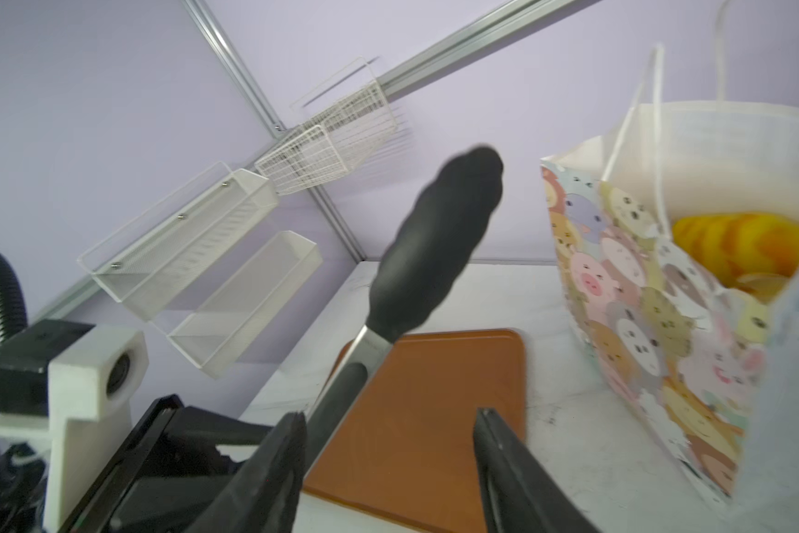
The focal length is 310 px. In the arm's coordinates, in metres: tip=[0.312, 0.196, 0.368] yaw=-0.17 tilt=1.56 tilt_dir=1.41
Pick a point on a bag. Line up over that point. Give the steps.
Bag: at (718, 366)
Going straight down, the gripper lands: below the picture
Gap right in the picture ≈ 0.149 m
Gap up in the picture ≈ 0.068 m
Picture right, in the arm's axes = (cos(yaw), sin(yaw)) = (cos(-0.17), sin(-0.17)) = (0.986, -0.169)
Picture up, in the arm's axes = (-sin(yaw), cos(yaw)) = (0.169, 0.986)
Move = gap right · picture right + gap up · picture up = 0.149 · (0.986, -0.169) + 0.068 · (0.169, 0.986) = (0.158, 0.042) m
New position = tip + move = (0.312, 0.196) + (0.158, 0.042) = (0.470, 0.238) m
Length of the move = √(0.158² + 0.042²) = 0.163 m
Already lined up (within 0.02 m)? 0.163 ≥ 0.02, so no
